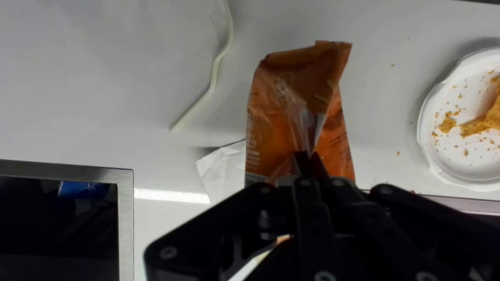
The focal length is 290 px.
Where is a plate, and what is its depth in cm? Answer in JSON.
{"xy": [461, 166], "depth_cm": 31.5}
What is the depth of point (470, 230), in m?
0.096
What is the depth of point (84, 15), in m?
0.277
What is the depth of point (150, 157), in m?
0.311
